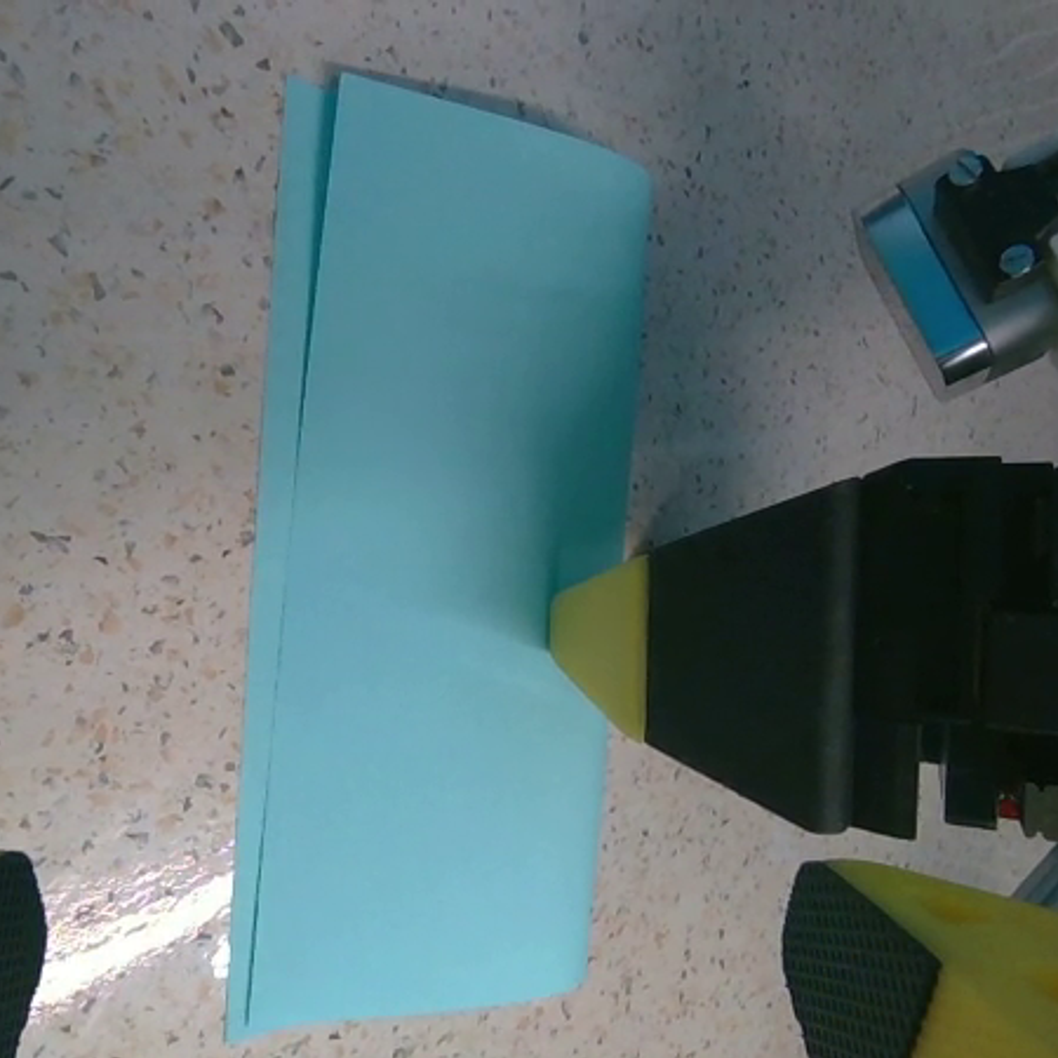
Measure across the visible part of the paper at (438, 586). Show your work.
True size ≈ 20.6 cm
Endpoints: (410, 1011), (470, 108)
Size in the image = √((470 - 410)² + (1011 - 108)²) = 905 px
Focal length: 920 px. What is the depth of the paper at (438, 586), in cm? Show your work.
Depth = focal length · true size / size in the image = 920 · 20.6 / 905 = 20.9 cm
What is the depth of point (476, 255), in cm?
20.9
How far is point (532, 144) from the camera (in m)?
0.22
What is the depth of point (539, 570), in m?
0.23
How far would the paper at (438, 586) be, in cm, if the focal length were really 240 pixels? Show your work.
Depth = focal length · true size / size in the image = 240 · 20.6 / 905 = 5.5 cm
